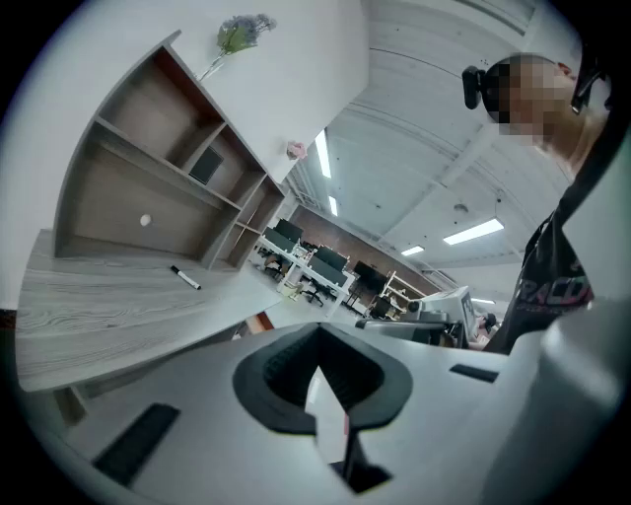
- What is the distance between the camera and the marker at (184, 278) (m)? Digits only.
= 0.41
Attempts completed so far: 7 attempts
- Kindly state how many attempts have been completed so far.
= So far, 7 attempts have been completed.
- Let me know the depth of pixel (336, 171). (in m) Digits only.
= 2.78
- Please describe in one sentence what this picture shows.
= A wide-angle view past a dark gripper shows a wood-grain desk with shelves and a marker on its surface, a person at the upper right, and an office with desks and monitors in the background.
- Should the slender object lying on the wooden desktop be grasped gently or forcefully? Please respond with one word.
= Gently
- Which of these two is further from the camera: pixel (386, 176), pixel (313, 173)?
= pixel (313, 173)
- Estimate the camera's range to pixel (292, 271). (in m) Digits only.
= 2.63
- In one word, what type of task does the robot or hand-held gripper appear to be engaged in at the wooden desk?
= Manipulation
